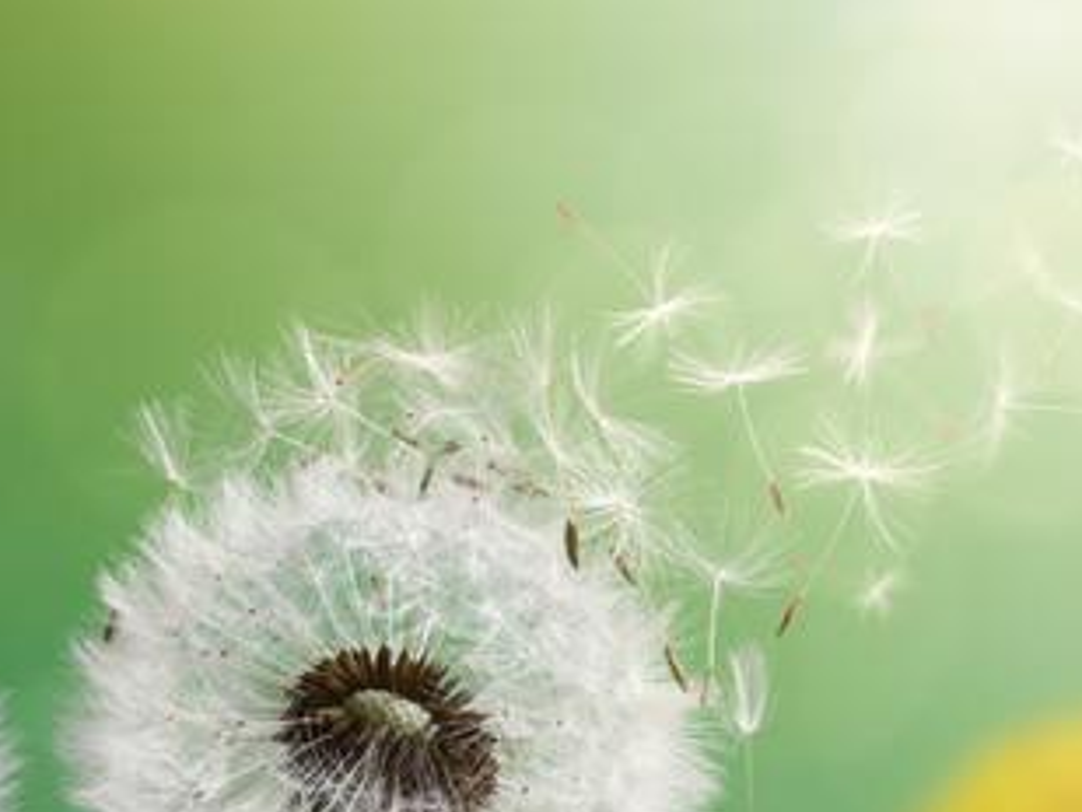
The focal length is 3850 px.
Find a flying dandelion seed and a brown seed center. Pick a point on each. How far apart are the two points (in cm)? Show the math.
Flying dandelion seed: pixel (740, 393), depth ~ 27.0 cm
Brown seed center: pixel (390, 743), depth ~ 24.6 cm
Gap in the image plane ~ 3.5 cm
Depth gap = 27.0 - 24.6 = 2.4 cm
Straight-line distance = sqrt(gap in the image plane**2 + depth gap**2) = sqrt(3.5**2 + 2.4**2) = 4.2 cm
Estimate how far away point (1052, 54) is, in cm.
27.4
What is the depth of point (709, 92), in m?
0.275
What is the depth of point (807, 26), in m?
0.275
